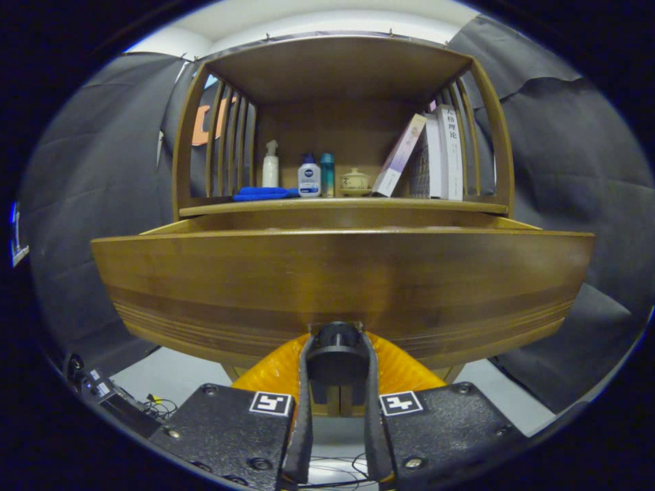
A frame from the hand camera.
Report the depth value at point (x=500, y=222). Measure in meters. 0.239 m
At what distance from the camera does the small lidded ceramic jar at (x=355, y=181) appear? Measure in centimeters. 52.2 cm
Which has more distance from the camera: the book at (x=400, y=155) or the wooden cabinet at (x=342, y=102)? the wooden cabinet
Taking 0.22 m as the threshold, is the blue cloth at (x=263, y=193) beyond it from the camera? yep
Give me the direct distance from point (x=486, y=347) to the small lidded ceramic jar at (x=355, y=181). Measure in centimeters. 48.5 cm
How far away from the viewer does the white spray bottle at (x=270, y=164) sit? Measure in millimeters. 553 mm
